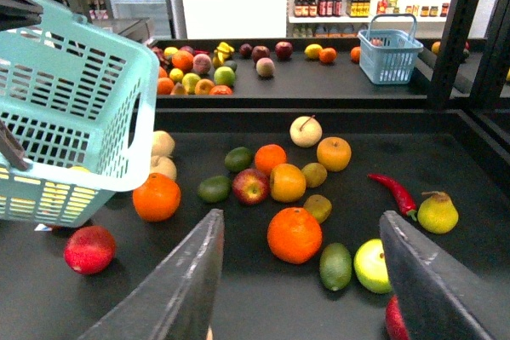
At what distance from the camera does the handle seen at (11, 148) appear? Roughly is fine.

The camera depth at the handle seen at (11, 148) is 32 centimeters.

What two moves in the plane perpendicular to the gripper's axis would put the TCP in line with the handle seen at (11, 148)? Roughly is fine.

The in-plane displacement from the gripper axis to the handle seen at (11, 148) amounts to 26 centimeters left and 9 centimeters down.

